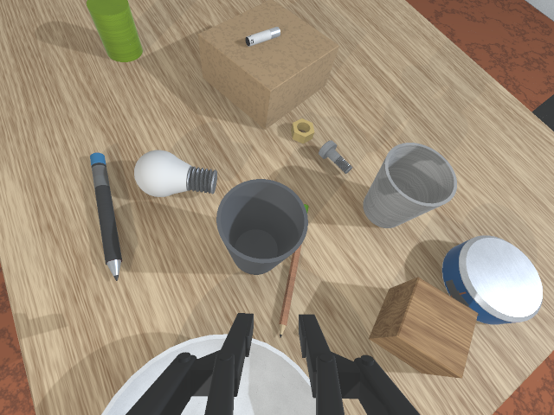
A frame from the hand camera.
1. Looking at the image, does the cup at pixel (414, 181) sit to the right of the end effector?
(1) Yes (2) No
(1) Yes
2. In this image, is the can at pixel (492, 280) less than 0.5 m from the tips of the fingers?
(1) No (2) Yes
(2) Yes
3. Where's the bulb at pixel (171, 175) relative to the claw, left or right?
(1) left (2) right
(1) left
